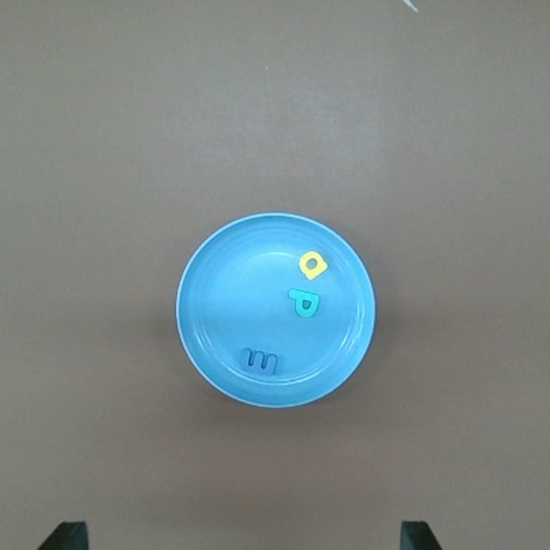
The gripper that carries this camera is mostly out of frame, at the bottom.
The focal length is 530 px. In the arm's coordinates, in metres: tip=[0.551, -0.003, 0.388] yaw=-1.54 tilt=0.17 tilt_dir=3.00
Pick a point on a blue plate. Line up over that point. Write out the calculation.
Blue plate: at (277, 300)
Going straight down, the gripper lands at: (280, 296)
Error right in the image ≈ -0.003 m
Error up in the image ≈ -0.005 m
Image right, in the arm's axes = (cos(yaw), sin(yaw)) = (cos(-1.54), sin(-1.54)) = (0.031, -1.000)
Image up, in the arm's axes = (-sin(yaw), cos(yaw)) = (1.000, 0.031)
Move = error right × image right + error up × image up = -0.003 × (0.031, -1.000) + (-0.005) × (1.000, 0.031) = (-0.005, 0.003) m
Goal = tip + move = (0.551, -0.003) + (-0.005, 0.003) = (0.546, 0.000) m
Distance to move = √((-0.005)² + 0.003²) = 0.006 m
Lined up to begin with (within 0.02 m)? 0.006 < 0.02, so yes
